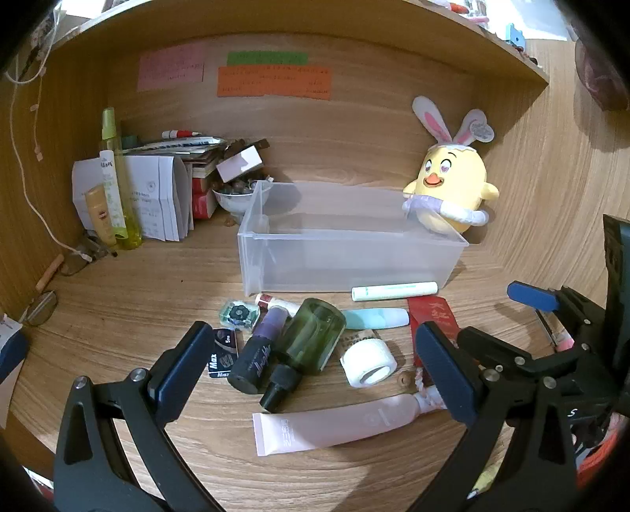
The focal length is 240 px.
How much larger is the depth of the mint tube located at [393, 291] than that of the white tape roll located at [368, 362]?
Answer: By about 10.2 cm.
What margin of depth does the teal case located at [374, 318] have over the green bottle located at [310, 335]?
Answer: by 5.4 cm
Give me the depth of the dark purple bottle located at [256, 358].
Answer: About 16.4 cm.
Guess how far the bowl located at [234, 203] is from the lens.
Answer: About 36.6 cm.
I'm wondering how far the pink tube located at [338, 425] is from the spot at pixel [410, 309].
Answer: Approximately 14.9 cm.
Checking: how far is the spot at pixel [410, 309] from my camera right now?
Answer: Looks like 24.5 cm.
Compute the depth of the pink tube located at [338, 425] in camera coordinates.
Answer: 14.0 cm from the camera.
